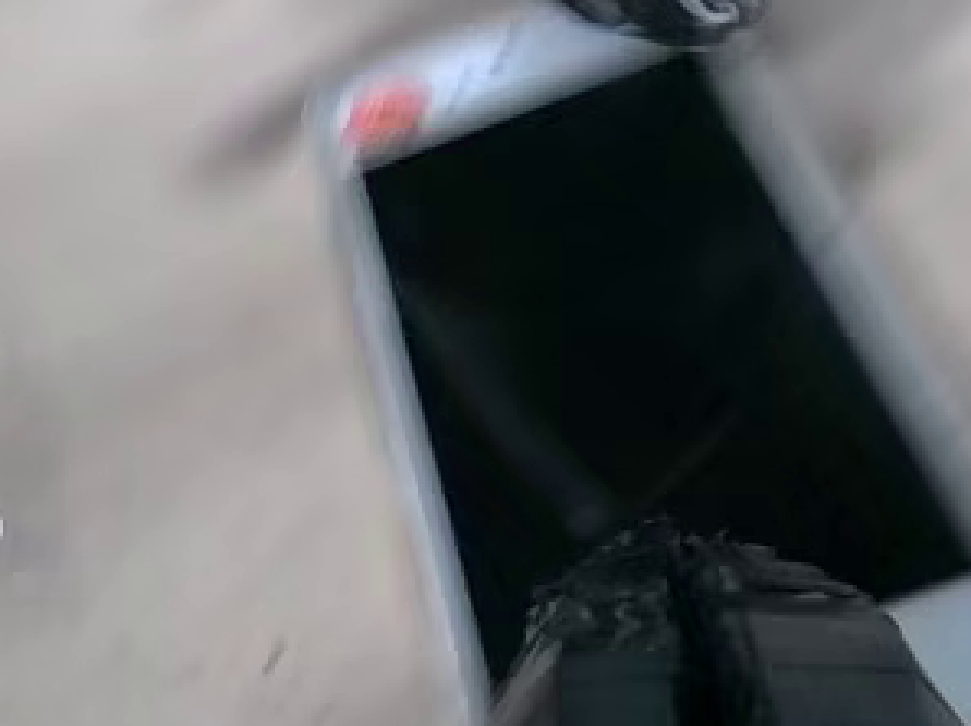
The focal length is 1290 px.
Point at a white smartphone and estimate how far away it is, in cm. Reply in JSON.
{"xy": [501, 184], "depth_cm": 16.4}
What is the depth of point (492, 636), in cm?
13.2
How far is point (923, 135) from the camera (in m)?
0.15
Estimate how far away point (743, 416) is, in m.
0.14
